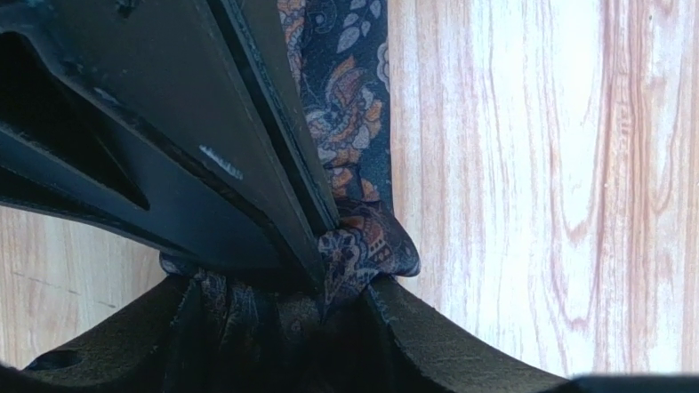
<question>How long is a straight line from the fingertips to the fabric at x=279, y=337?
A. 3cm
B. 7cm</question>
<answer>A</answer>
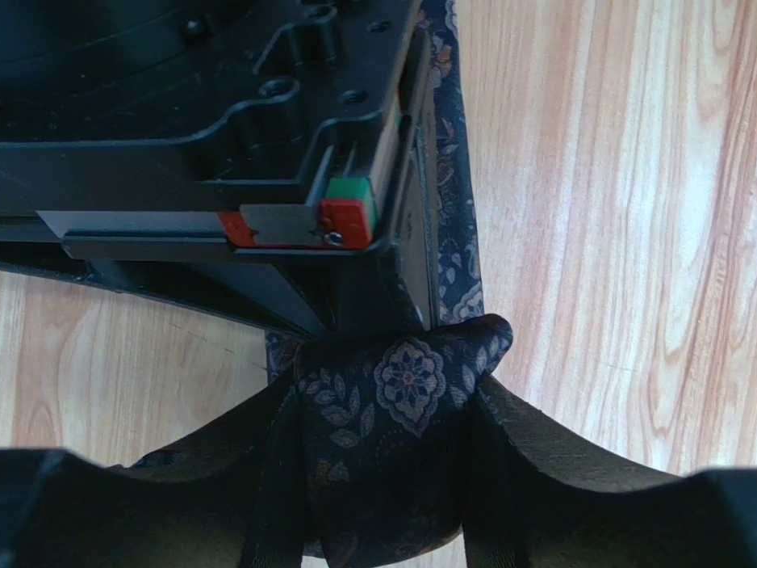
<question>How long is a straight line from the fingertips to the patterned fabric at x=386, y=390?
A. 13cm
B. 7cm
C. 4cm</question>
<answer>C</answer>
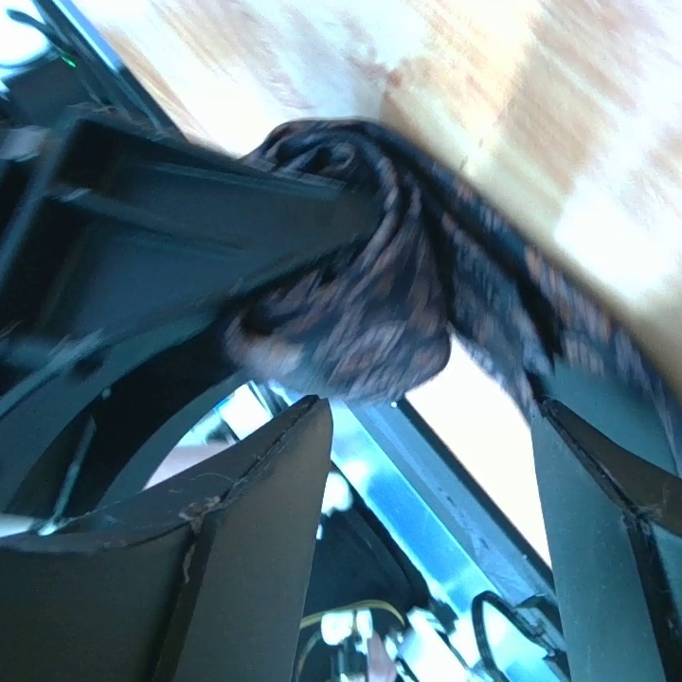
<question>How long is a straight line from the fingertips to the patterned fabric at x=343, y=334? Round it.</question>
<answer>3cm</answer>
